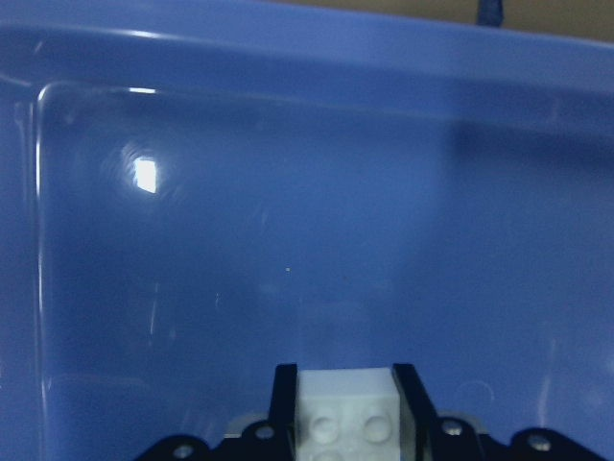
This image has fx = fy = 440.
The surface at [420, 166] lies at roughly 0.16 meters from the camera.
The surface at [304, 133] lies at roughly 0.16 meters from the camera.
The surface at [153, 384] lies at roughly 0.18 meters from the camera.
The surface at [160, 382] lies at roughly 0.18 meters from the camera.
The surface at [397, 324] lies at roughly 0.18 meters from the camera.
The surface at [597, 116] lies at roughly 0.15 meters from the camera.
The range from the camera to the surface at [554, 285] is 0.17 meters.
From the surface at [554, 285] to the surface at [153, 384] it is 0.16 meters.
